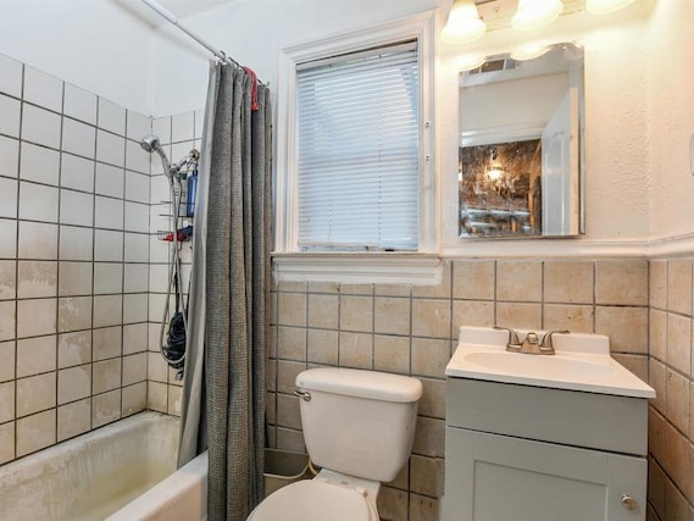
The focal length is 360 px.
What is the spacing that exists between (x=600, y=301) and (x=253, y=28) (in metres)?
1.90

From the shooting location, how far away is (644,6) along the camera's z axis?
1230mm

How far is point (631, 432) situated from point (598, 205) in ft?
2.40

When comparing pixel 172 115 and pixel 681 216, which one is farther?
pixel 172 115

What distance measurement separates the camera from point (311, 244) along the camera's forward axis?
5.40ft

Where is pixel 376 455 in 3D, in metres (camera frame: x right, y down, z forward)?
(0.10, 0.68, 1.27)

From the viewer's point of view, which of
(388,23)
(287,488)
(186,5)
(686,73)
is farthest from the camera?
(186,5)

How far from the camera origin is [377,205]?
155cm

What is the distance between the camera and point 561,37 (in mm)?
1315

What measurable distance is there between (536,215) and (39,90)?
2016mm

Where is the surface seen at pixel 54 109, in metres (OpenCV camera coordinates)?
(-1.25, -0.64, 1.51)

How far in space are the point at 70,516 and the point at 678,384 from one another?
7.17ft

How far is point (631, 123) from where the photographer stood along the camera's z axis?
125 centimetres

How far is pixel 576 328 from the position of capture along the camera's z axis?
1.28m

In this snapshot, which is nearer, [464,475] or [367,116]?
[464,475]

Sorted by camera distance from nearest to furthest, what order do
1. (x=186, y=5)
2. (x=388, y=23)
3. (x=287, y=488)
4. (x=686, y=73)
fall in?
(x=686, y=73)
(x=287, y=488)
(x=388, y=23)
(x=186, y=5)

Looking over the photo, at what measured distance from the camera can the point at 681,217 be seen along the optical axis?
1.01 meters

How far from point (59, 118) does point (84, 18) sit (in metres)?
0.52

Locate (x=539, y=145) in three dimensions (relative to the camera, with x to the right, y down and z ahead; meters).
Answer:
(0.69, -0.41, 1.33)

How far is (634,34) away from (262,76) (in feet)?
4.79

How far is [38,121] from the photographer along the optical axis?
1.45m

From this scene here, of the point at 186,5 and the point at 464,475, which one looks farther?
the point at 186,5

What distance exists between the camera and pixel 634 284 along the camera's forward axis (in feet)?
4.02
